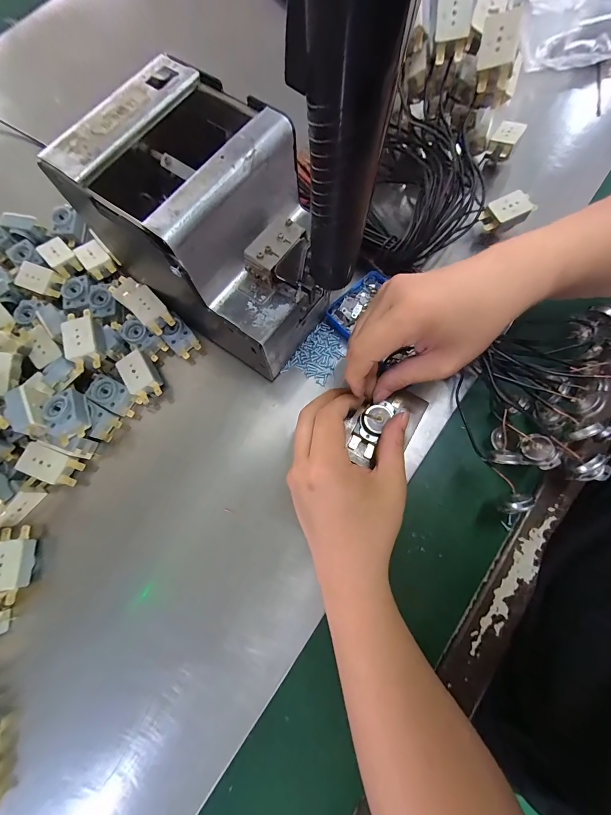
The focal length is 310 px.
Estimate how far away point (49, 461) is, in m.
0.275
